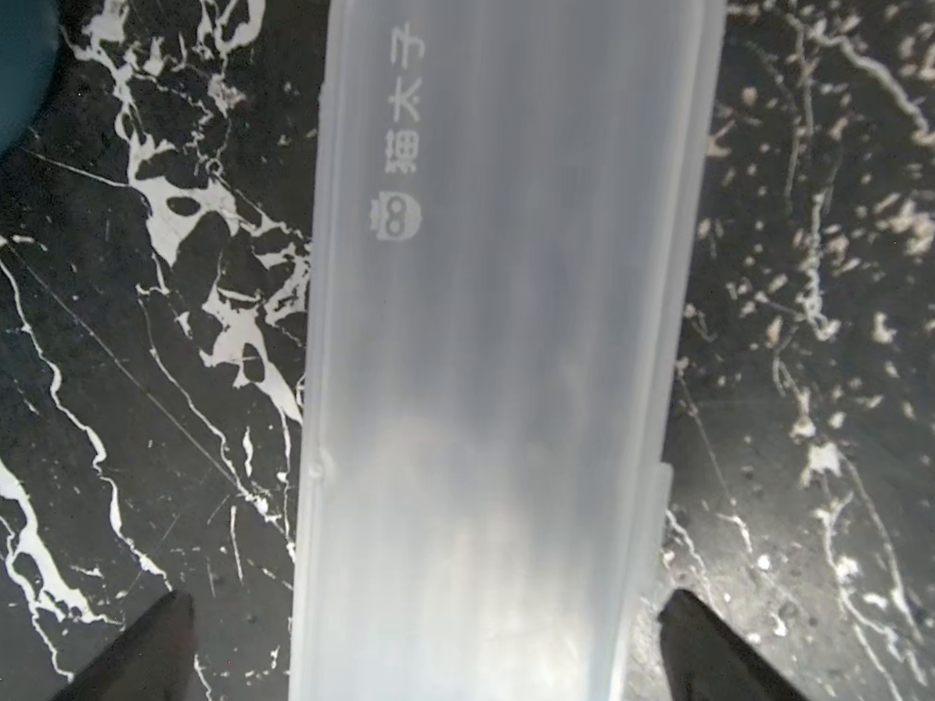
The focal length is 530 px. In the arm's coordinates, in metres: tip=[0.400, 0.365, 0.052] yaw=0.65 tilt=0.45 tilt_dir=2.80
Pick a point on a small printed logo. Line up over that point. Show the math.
Small printed logo: at (397, 210)
Going straight down, the gripper lands at: (469, 525)
Gap right in the image ≈ -0.018 m
Gap up in the image ≈ 0.070 m
Image right, in the arm's axes = (cos(yaw), sin(yaw)) = (cos(0.65), sin(0.65)) = (0.796, 0.605)
Image up, in the arm's axes = (-sin(yaw), cos(yaw)) = (-0.605, 0.796)
Move = gap right * image right + gap up * image up = -0.018 * (0.796, 0.605) + 0.070 * (-0.605, 0.796) = (-0.057, 0.045) m
Goal = tip + move = (0.400, 0.365) + (-0.057, 0.045) = (0.343, 0.410) m
Length of the move = sqrt((-0.057)^2 + 0.045^2) = 0.073 m
Lined up to begin with (within 0.02 m)? 0.073 >= 0.02, so no
